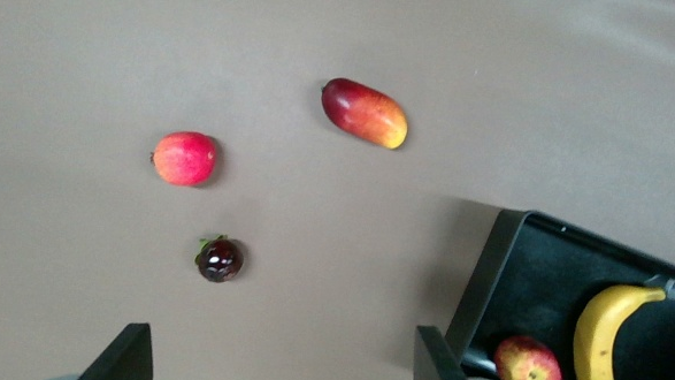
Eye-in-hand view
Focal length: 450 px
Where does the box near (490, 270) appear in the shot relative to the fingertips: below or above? Above
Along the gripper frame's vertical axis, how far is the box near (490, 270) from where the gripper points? 81 mm down
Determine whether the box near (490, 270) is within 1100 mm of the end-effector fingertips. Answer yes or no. Yes
